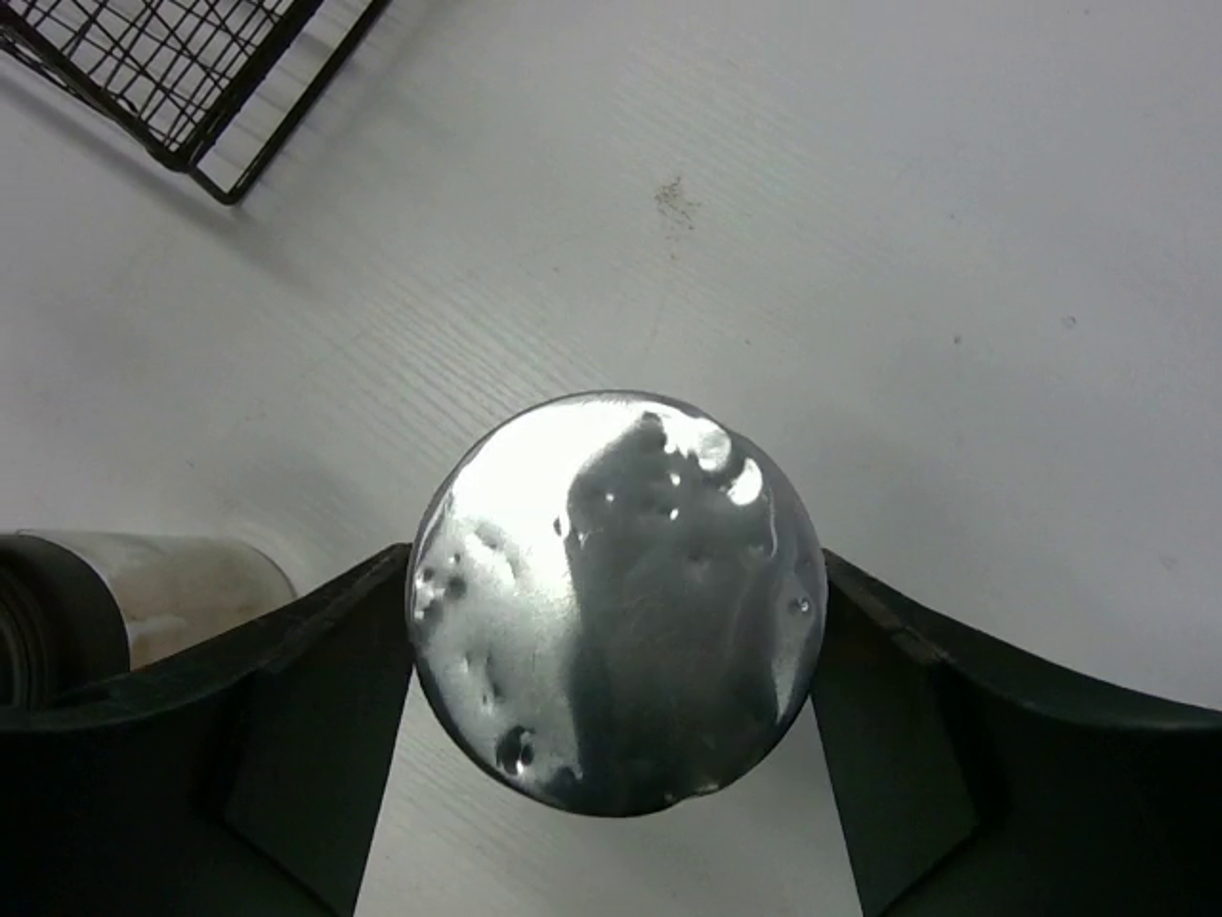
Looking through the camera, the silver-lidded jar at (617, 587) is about 3.8 inches away.
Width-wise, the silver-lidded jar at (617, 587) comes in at 2.2 inches.
